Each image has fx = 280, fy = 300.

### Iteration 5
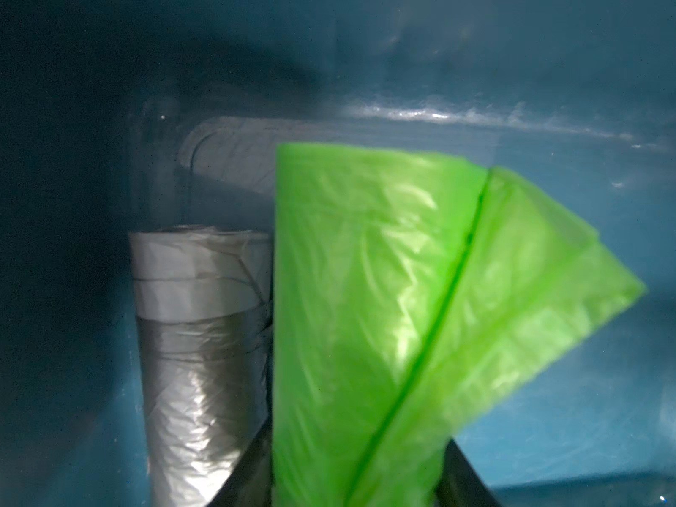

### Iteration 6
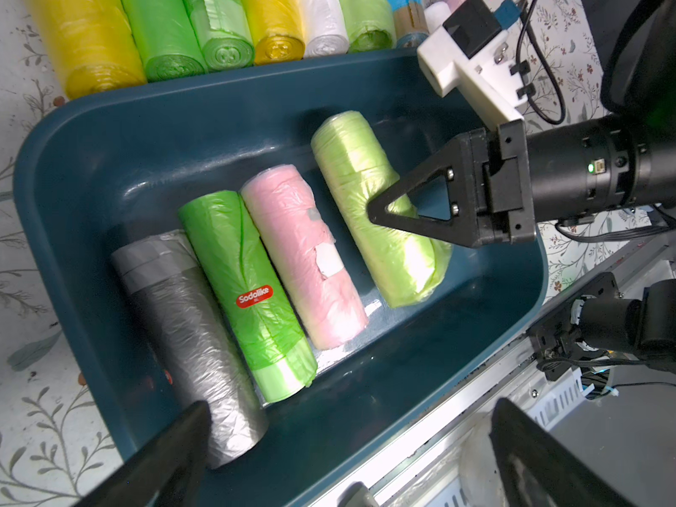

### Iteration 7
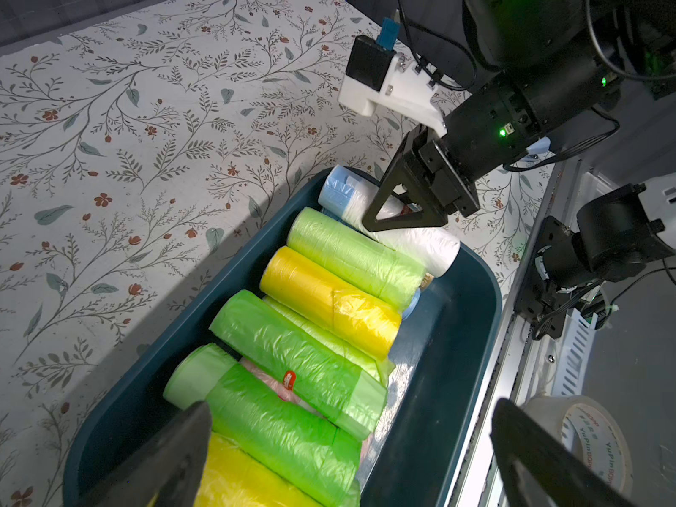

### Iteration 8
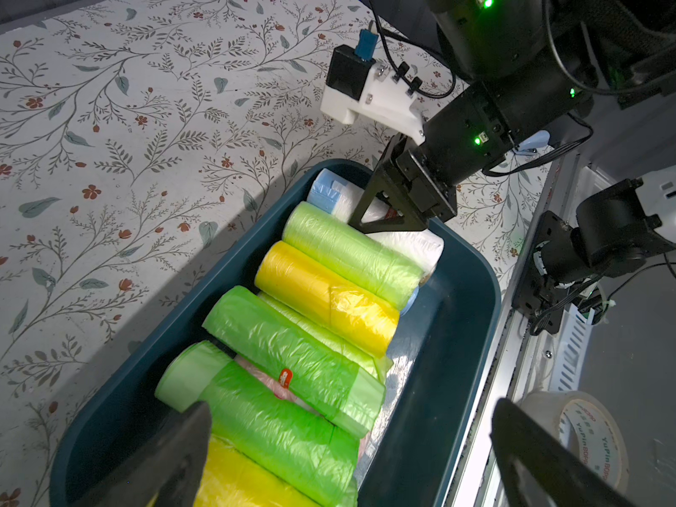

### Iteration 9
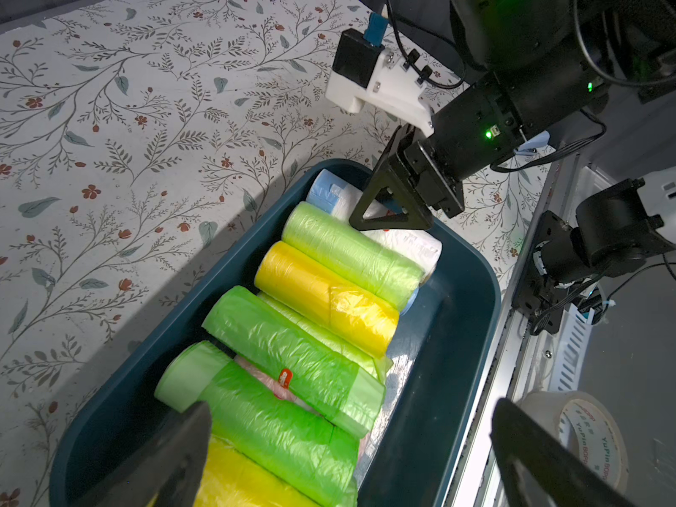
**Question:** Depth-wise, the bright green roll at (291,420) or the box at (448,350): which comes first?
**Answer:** the bright green roll

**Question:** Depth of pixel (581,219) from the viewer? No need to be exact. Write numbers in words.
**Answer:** thirty-five centimetres

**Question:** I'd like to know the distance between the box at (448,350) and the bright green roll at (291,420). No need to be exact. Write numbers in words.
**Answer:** nineteen centimetres

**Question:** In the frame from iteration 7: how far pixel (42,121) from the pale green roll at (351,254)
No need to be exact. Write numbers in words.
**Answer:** forty centimetres

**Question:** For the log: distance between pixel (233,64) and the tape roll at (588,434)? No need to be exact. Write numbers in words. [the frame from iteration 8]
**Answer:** sixty-six centimetres

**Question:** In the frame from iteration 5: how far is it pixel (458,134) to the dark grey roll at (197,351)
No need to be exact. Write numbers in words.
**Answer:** fourteen centimetres

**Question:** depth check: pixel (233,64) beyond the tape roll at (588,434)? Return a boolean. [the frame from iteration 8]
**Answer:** true

